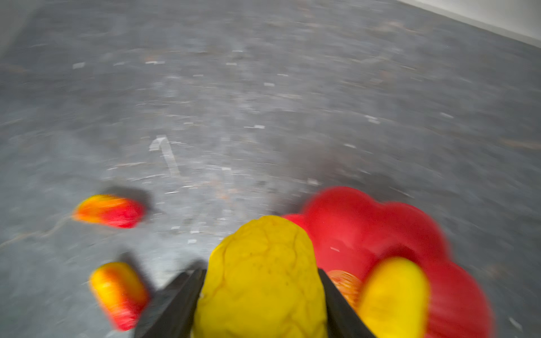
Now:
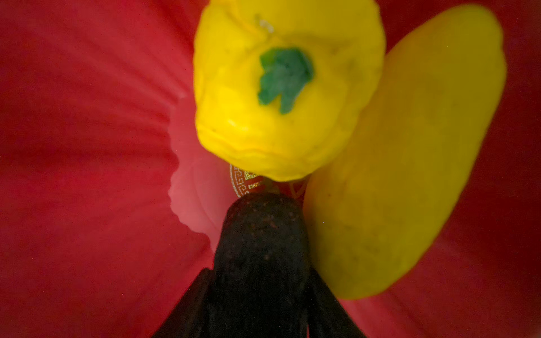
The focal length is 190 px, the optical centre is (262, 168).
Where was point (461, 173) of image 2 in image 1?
[417, 329]
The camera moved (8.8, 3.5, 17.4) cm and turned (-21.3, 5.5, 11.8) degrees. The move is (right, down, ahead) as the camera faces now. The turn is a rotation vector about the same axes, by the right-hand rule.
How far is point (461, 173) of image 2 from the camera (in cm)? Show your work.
Same point in image 1: (417, 329)
Lens distortion: small, but non-square pixels can throw off triangulation
Depth: about 6.0 cm
